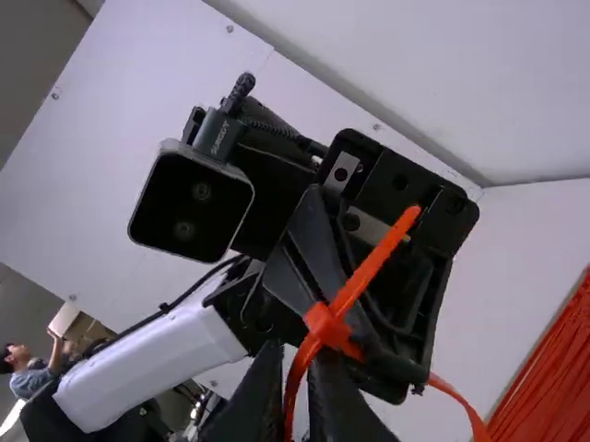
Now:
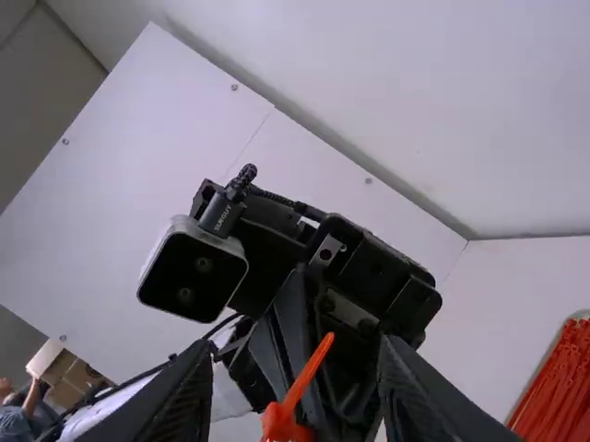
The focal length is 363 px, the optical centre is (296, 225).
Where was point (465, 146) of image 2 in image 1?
[481, 80]
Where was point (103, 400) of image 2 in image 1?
[98, 353]
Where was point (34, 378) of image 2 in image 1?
[56, 337]
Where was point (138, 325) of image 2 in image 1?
[145, 283]
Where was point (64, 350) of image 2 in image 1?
[80, 313]
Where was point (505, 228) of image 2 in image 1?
[522, 172]
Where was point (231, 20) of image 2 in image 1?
out of view
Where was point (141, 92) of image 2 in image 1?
[129, 38]
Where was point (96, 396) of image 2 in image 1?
[93, 350]
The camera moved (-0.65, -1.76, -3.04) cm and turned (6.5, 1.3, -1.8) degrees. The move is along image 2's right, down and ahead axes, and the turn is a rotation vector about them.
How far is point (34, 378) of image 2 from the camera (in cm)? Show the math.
In image 1: (56, 337)
Lens distortion: small
Without the rotation = (56, 337) rotated by (-6.5, -1.3, 1.8) degrees = (29, 378)
Disparity in x = 29 - 34 = -5 px, too small to triangulate
Depth ≈ 256.8 cm
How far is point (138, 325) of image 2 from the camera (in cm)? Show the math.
In image 1: (145, 283)
Lens distortion: small
Without the rotation = (145, 283) rotated by (-6.5, -1.3, 1.8) degrees = (129, 322)
Disparity in x = 129 - 138 = -9 px, too small to triangulate
Depth ≈ 85.6 cm
